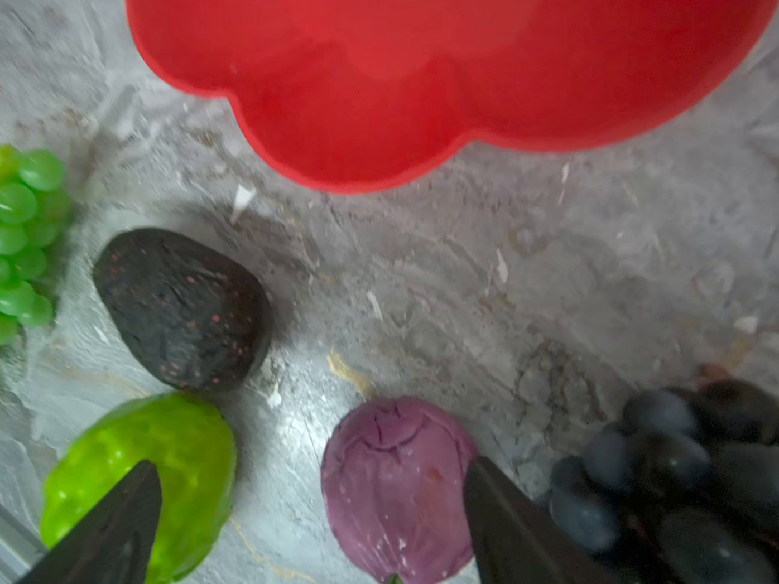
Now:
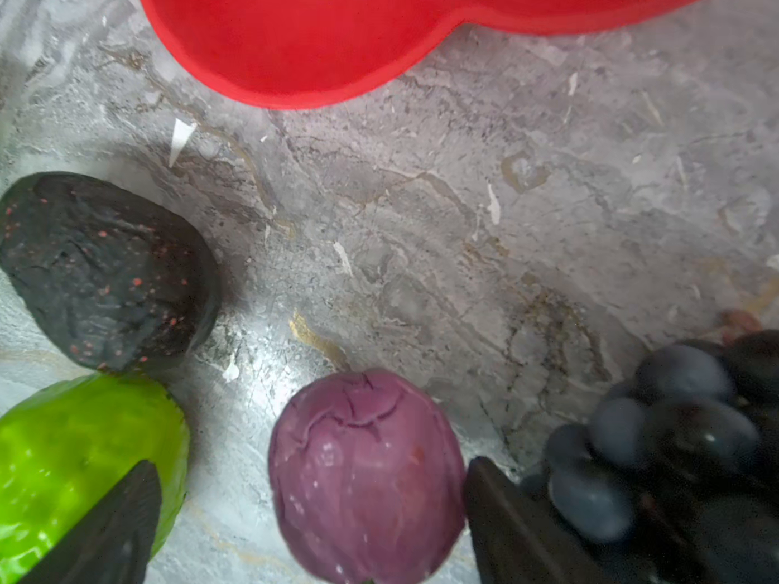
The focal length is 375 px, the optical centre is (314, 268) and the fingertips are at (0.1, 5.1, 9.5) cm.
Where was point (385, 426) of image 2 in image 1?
[405, 450]
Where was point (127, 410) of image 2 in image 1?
[193, 425]
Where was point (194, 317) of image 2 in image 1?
[255, 348]
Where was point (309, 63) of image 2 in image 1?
[356, 159]
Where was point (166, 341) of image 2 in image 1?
[233, 367]
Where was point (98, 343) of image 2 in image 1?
[182, 366]
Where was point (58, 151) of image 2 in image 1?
[139, 207]
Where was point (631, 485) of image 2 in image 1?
[618, 505]
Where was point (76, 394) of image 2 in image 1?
[154, 408]
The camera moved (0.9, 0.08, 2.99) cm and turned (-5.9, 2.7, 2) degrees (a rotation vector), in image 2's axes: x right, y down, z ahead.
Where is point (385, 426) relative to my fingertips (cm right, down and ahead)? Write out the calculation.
Same point in image 1: (405, 450)
Lens distortion: small, but non-square pixels can throw off triangulation
Estimated depth ≈ 9.0 cm
Right of the camera ≈ 1.7 cm
Down from the camera ≈ 3.5 cm
From the fingertips = (right, down, depth) - fingertips = (1.7, 3.5, 9.0) - (0.1, 5.1, 9.5) = (1.6, -1.6, -0.5) cm
Between the fingers? maybe
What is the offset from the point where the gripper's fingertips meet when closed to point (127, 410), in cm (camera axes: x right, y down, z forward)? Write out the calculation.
Same point in image 1: (193, 425)
Lens distortion: small
Corrected for the turn = (193, 425) rotated by (5.9, -2.7, -2) degrees = (183, 388)
Parallax in x = 183 - 127 = 56 px
Pixels from centre = 183 - 314 = -131 px
Depth = (focal length * move right - pixels from centre * move ahead) / parallax = (375 * 0.9 - (-131) * 2.99) / 56 = (337.5 - (-391.69)) / 56 = 729.19 / 56 = 13.0 cm
Right of the camera ≈ -6.5 cm
Down from the camera ≈ 4.6 cm
From the fingertips = (right, down, depth) - fingertips = (-6.5, 4.6, 13.0) - (0.1, 5.1, 9.5) = (-6.6, -0.5, 3.5) cm
Between the fingers? no
